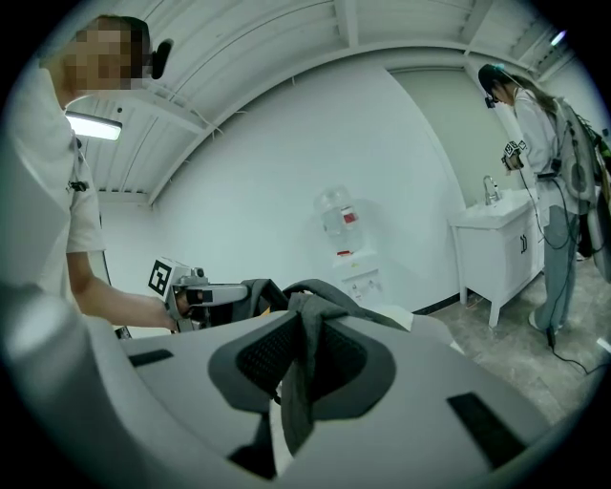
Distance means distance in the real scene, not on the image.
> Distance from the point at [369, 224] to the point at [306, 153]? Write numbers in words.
Eight hundred forty-four millimetres
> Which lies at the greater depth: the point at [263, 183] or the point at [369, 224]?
The point at [263, 183]
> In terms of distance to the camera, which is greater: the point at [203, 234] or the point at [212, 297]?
The point at [203, 234]
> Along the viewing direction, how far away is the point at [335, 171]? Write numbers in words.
One thousand one hundred forty millimetres
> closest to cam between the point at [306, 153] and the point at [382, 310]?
The point at [382, 310]
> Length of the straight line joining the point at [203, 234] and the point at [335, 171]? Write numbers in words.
One thousand seven hundred sixty-two millimetres
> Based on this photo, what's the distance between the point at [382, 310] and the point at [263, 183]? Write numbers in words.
One thousand four hundred thirty-seven millimetres
